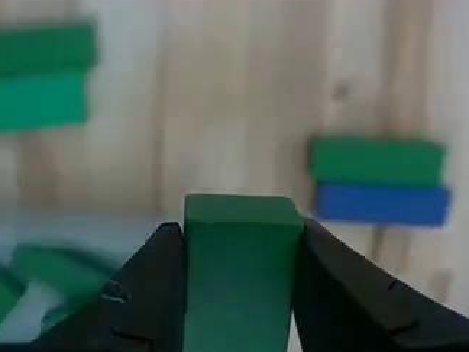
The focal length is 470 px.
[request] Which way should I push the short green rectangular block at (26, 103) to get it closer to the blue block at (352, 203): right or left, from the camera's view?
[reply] Right.
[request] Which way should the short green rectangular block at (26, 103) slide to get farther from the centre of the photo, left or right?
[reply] Left.
